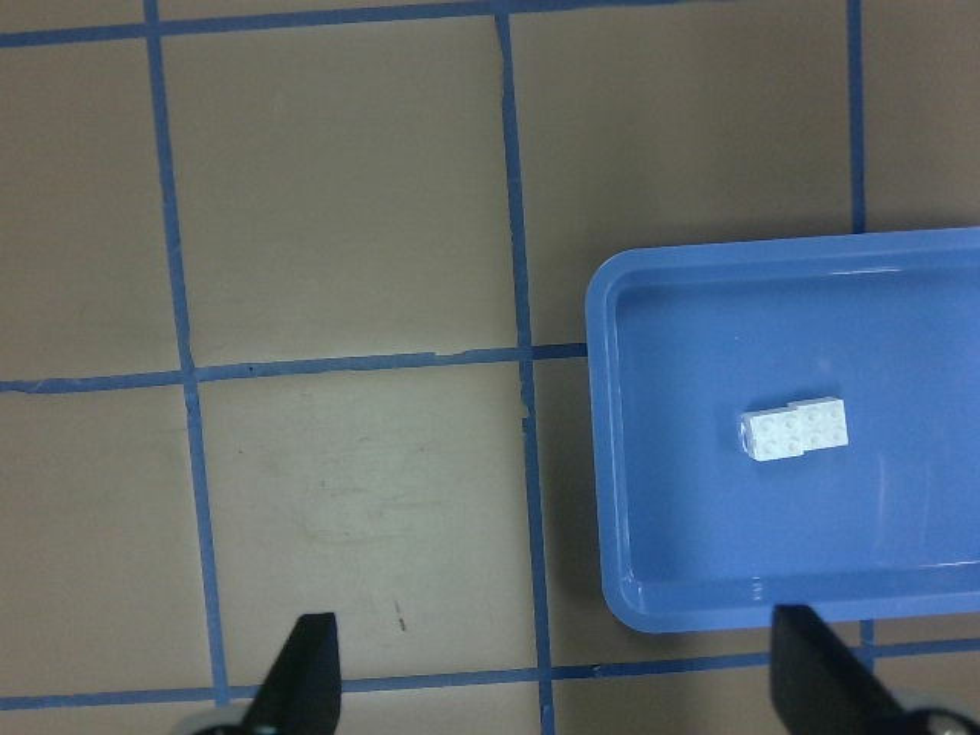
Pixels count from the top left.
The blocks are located 38.5 centimetres from the end effector's fingertips.
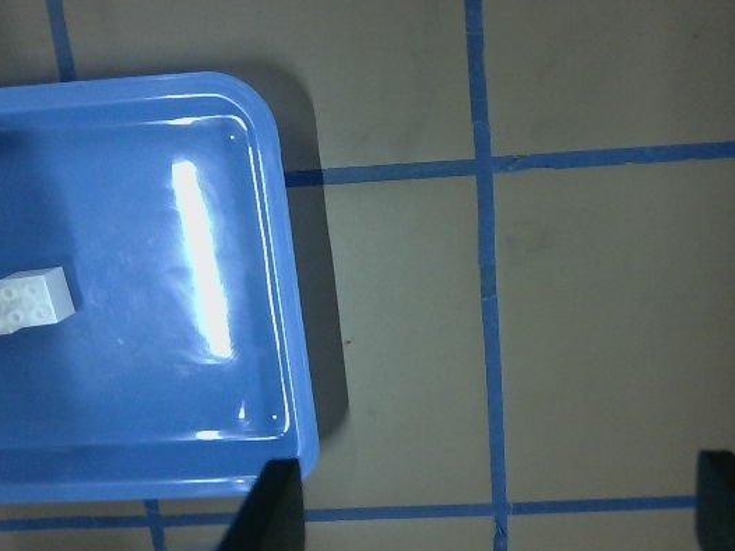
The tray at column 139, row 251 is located 33.0 centimetres from the end effector's fingertips.
